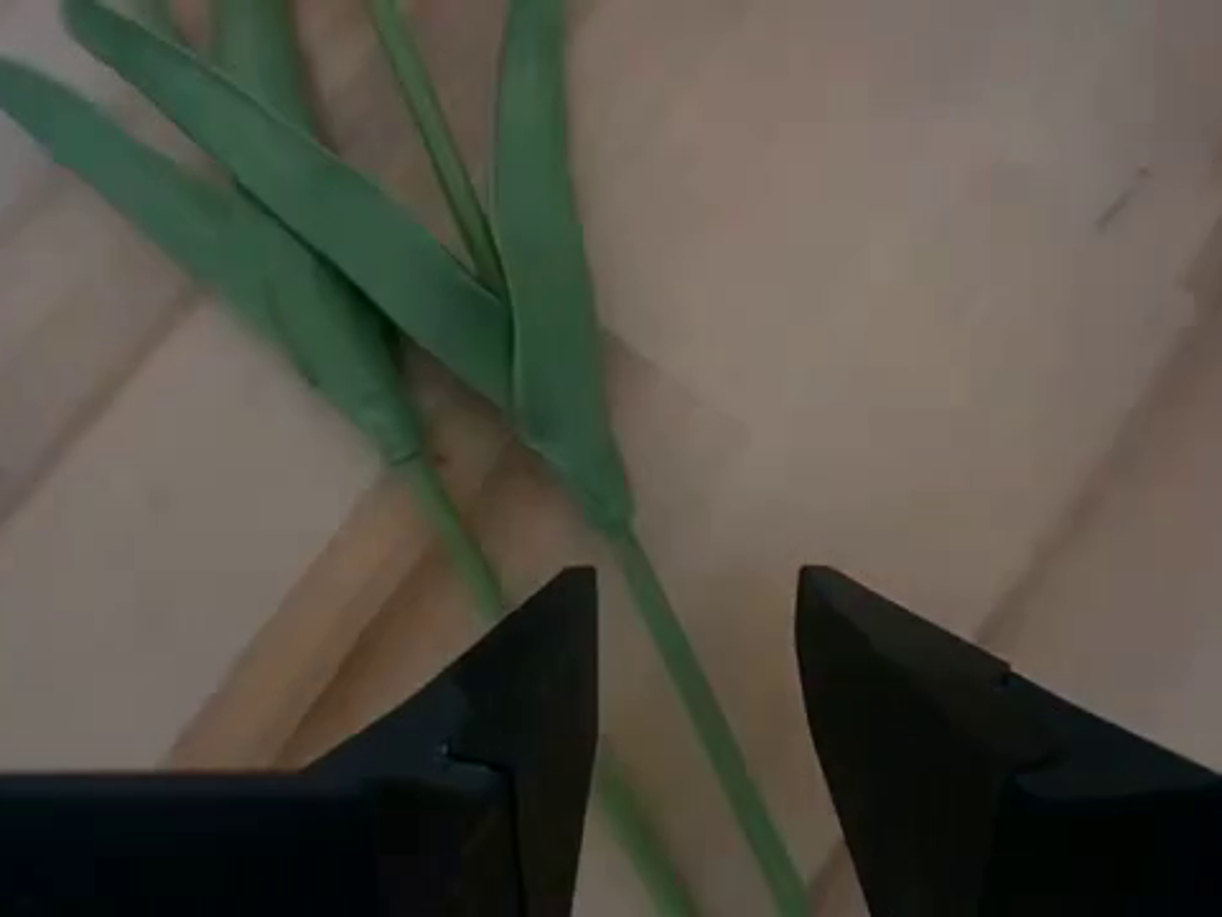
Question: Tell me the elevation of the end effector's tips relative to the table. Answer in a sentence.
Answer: The tips are 2.5 centimeters up.

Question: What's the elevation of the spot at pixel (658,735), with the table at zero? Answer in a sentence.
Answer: Its height is 0.0 centimeters.

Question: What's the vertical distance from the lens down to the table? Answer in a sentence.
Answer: The camera is at 13.6 centimeters.

